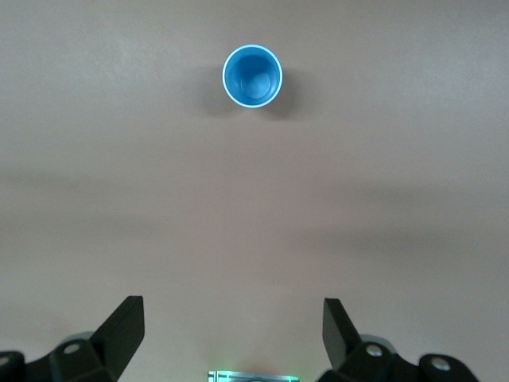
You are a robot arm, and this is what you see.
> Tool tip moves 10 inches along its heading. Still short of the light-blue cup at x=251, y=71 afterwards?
Yes.
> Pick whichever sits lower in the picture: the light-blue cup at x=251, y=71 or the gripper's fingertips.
The gripper's fingertips.
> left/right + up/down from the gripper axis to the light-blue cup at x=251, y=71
Right 0.3 inches, then up 8.4 inches.
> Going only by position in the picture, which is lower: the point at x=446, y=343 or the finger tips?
The point at x=446, y=343.
